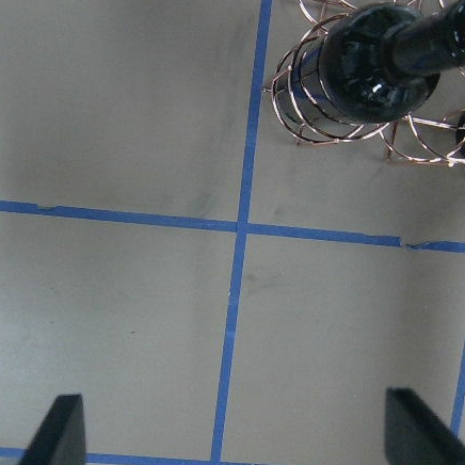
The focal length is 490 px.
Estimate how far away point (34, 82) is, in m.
0.440
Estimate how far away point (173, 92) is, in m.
0.447
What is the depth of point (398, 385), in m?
0.486
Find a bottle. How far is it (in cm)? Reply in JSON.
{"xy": [368, 73], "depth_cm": 27.0}
